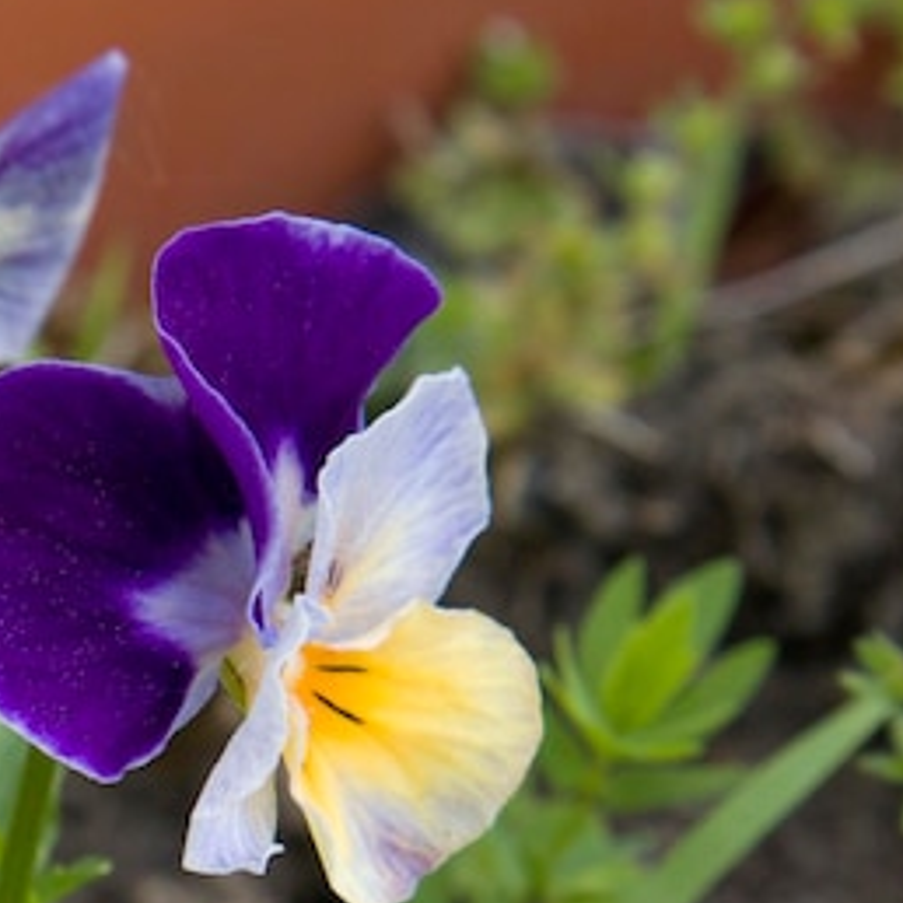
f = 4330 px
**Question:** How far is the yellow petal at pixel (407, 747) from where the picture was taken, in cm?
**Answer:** The yellow petal at pixel (407, 747) sits about 25 cm away.

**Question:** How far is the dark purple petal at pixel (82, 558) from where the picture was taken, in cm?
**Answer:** The dark purple petal at pixel (82, 558) sits about 25 cm away.

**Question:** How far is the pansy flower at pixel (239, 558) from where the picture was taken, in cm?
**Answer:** The pansy flower at pixel (239, 558) sits about 26 cm away.

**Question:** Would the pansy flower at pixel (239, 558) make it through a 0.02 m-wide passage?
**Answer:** no

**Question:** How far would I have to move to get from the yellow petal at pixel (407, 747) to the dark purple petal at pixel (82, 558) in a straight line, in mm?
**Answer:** My estimate is 22 mm.

